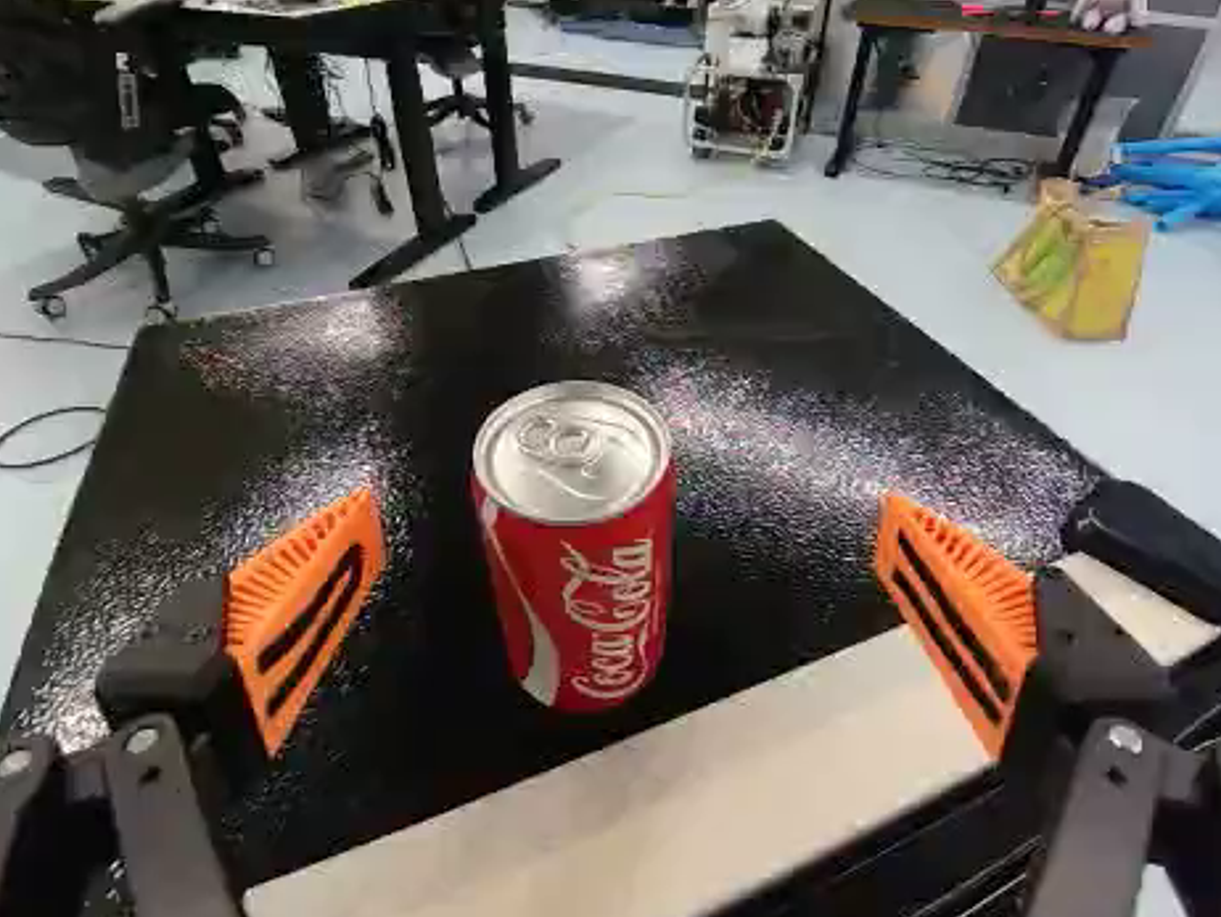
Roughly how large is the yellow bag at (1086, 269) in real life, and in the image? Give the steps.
True size ≈ 38.6 cm
Opposite edges: (1019, 238), (1134, 292)
Size in pixels = √((1134 - 1019)² + (292 - 238)²) = 127 px
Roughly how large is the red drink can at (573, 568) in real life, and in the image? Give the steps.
True size ≈ 11.2 cm
Opposite edges: (573, 381), (573, 709)
Size in pixels = 709 - 381 = 328 px
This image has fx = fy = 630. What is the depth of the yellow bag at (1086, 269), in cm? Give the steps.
Distance = focal length · true size / size in pixels = 630 · 38.6 / 127 = 191.5 cm
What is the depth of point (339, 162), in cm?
282.1
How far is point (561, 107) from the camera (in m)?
3.588
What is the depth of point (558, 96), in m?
3.761
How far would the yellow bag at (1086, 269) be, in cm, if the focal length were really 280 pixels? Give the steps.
Distance = focal length · true size / size in pixels = 280 · 38.6 / 127 = 85.1 cm
